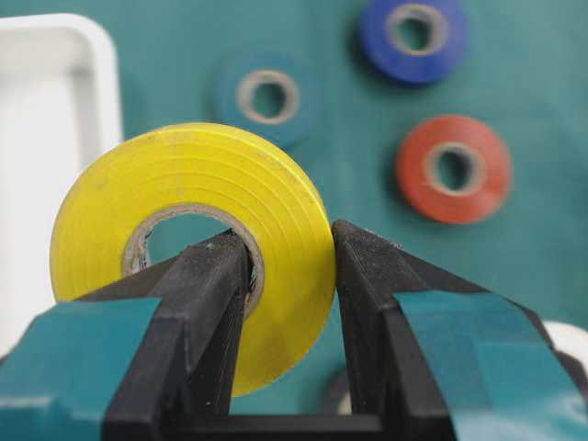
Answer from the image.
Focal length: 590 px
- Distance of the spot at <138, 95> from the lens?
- 43.1 centimeters.
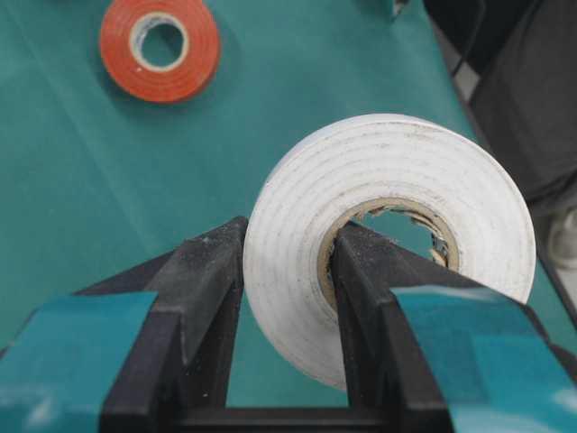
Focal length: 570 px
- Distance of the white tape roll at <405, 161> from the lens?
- 13.8 centimeters.
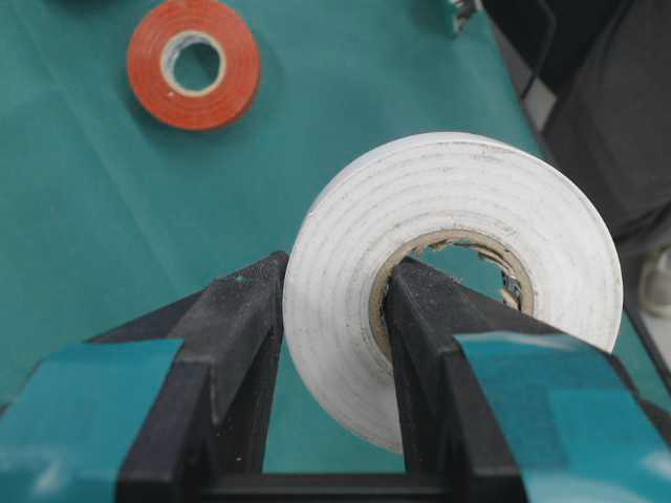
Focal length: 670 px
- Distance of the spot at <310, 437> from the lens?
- 41.7 centimeters.
